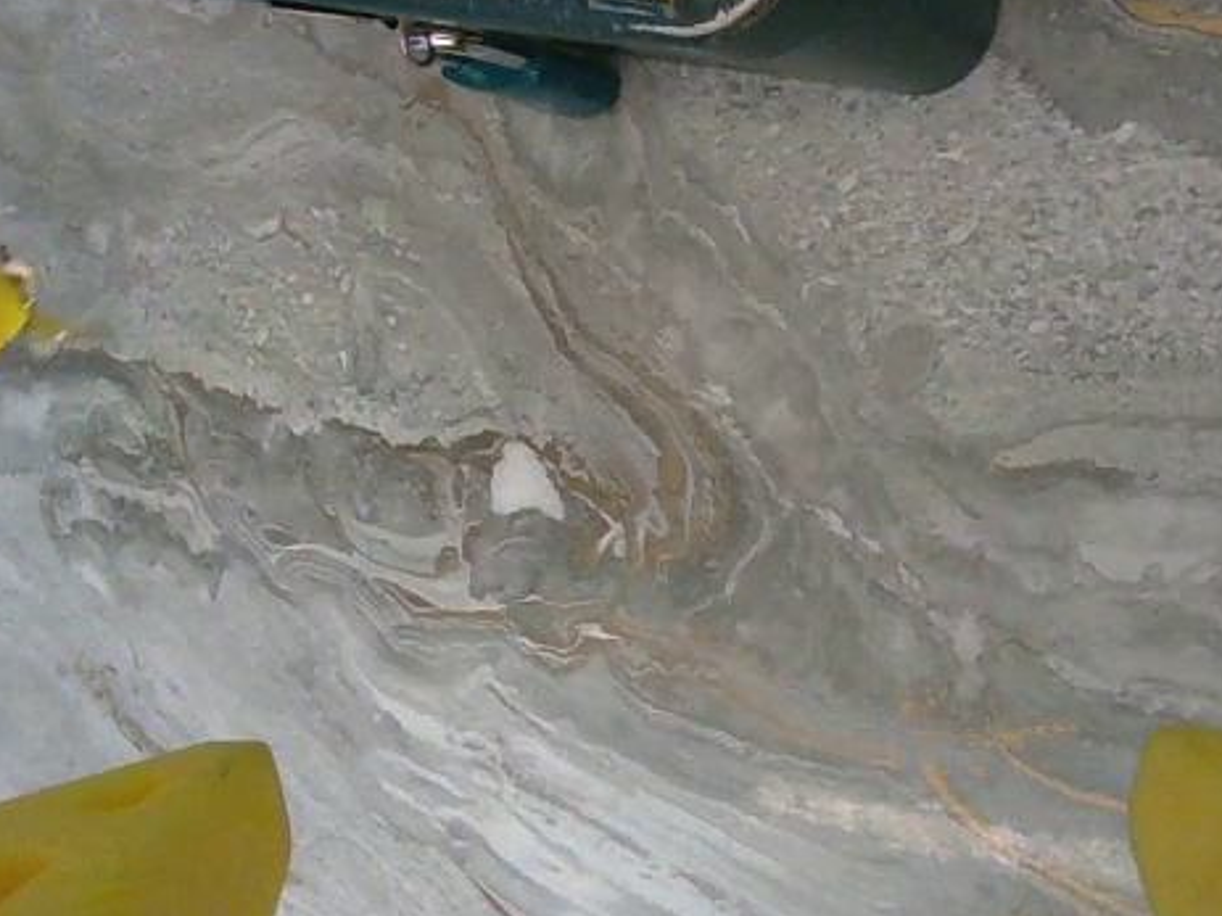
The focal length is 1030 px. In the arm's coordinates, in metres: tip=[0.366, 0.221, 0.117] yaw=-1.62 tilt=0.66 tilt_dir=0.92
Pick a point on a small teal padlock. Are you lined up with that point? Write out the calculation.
Small teal padlock: at (521, 69)
Where the gripper would land if lowered vertically: (1021, 547)
Gap right in the picture ~ -0.082 m
Gap up in the picture ~ 0.085 m
Picture right, in the arm's axes = (cos(yaw), sin(yaw)) = (cos(-1.62), sin(-1.62)) = (-0.049, -0.999)
Picture up, in the arm's axes = (-sin(yaw), cos(yaw)) = (0.999, -0.049)
Move = gap right * picture right + gap up * picture up = -0.082 * (-0.049, -0.999) + 0.085 * (0.999, -0.049) = (0.089, 0.078) m
New position = tip + move = (0.366, 0.221) + (0.089, 0.078) = (0.455, 0.299) m
Distance to move = sqrt(0.089**2 + 0.078**2) = 0.118 m
Lined up (within 0.02 m)? 0.118 >= 0.02, so no
